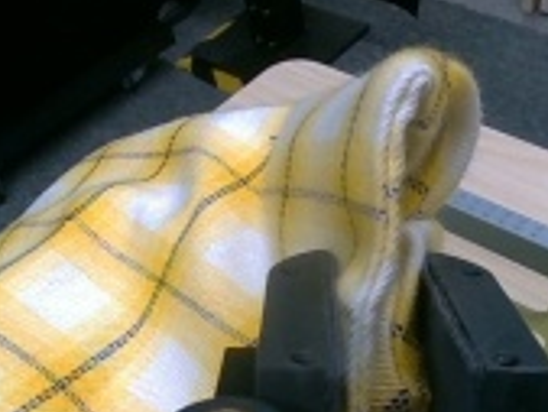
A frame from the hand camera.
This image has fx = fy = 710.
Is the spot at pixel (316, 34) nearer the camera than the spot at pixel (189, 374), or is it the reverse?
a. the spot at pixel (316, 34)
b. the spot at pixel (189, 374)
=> b.
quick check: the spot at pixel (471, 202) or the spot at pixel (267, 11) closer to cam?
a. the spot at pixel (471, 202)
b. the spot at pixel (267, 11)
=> a.
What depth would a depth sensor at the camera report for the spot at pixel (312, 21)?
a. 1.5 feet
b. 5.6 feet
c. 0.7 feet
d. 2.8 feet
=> b.
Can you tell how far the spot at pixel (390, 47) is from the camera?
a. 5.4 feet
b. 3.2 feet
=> a.
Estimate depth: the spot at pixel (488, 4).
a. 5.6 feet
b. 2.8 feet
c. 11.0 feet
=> a.
